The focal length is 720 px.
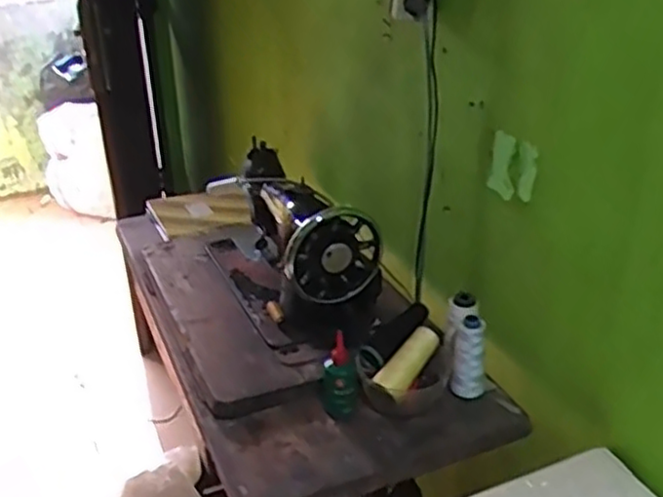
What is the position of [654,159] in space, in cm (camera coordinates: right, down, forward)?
(32.1, -8.9, 72.5)

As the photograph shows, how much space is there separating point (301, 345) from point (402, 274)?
0.394 meters

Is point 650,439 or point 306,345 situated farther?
point 306,345

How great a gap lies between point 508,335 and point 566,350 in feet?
0.446

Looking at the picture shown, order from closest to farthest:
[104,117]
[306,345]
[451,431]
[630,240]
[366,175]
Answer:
1. [630,240]
2. [451,431]
3. [306,345]
4. [366,175]
5. [104,117]

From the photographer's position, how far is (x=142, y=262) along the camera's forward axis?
52.84 inches

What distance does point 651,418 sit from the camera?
0.806m

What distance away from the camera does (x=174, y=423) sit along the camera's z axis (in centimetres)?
217.1

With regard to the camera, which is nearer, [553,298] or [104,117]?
[553,298]

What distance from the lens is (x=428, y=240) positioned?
1.149m

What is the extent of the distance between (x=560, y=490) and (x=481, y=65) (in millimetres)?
538

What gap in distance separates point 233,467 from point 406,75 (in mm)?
692

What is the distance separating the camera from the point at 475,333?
3.094 feet

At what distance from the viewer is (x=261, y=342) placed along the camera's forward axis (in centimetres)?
106.3

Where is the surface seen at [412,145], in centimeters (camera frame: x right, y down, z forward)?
(14.5, -18.4, 129.0)

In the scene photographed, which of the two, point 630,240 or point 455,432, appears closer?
point 630,240

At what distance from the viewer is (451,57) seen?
1.040 meters

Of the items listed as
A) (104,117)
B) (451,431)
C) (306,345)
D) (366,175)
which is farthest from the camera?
(104,117)

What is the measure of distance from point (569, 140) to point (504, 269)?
23.4cm

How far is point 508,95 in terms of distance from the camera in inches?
36.81

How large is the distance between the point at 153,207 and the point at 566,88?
95.3 centimetres

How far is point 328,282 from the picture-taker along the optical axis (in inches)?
39.25

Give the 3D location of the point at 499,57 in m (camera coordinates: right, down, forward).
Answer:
(0.212, -0.241, 0.913)
